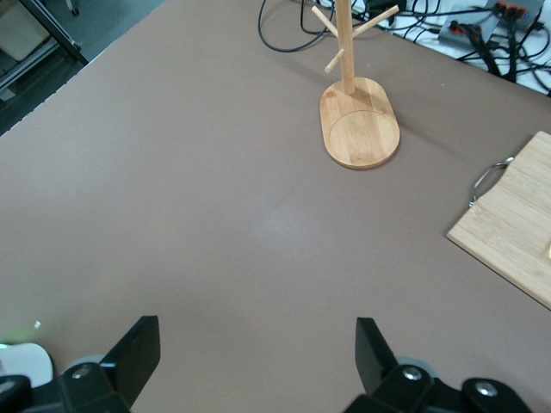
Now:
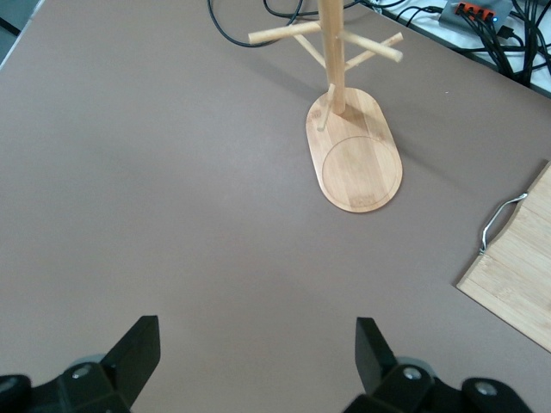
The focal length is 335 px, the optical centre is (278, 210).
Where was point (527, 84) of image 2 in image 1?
[513, 81]
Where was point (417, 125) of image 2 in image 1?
[416, 106]
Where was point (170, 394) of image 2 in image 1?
hidden
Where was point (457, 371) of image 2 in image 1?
[445, 319]
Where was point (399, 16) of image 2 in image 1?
[406, 35]
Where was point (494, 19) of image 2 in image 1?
[482, 33]
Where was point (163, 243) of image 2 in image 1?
[178, 184]
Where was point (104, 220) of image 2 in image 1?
[133, 165]
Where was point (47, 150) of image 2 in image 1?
[106, 113]
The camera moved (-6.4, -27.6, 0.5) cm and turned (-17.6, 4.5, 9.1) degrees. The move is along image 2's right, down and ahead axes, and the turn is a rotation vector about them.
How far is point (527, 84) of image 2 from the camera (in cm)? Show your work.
Match in image 1: (513, 81)
Lens distortion: small
Corrected for the turn = (513, 81) rotated by (17.6, -4.5, -9.1) degrees = (484, -88)
Disparity in y = -88 − 84 = -172 px
Pixels from centre = -88 − 210 = -298 px
Depth = (focal length × move down − pixels from centre × move ahead) ÷ disparity = (335 × (-27.6) − (-298) × 0.5) ÷ (-172) = (-9246 − (-149)) ÷ (-172) = -9097 ÷ (-172) = 52.9 cm
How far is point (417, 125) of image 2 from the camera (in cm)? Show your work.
Match in image 1: (416, 106)
Lens distortion: small
Corrected for the turn = (416, 106) rotated by (17.6, -4.5, -9.1) degrees = (377, -41)
Disparity in y = -41 − 125 = -166 px
Pixels from centre = -41 − 210 = -251 px
Depth = (focal length × move down − pixels from centre × move ahead) ÷ disparity = (335 × (-27.6) − (-251) × 0.5) ÷ (-166) = (-9246 − (-125.5)) ÷ (-166) = -9120.5 ÷ (-166) = 54.9 cm
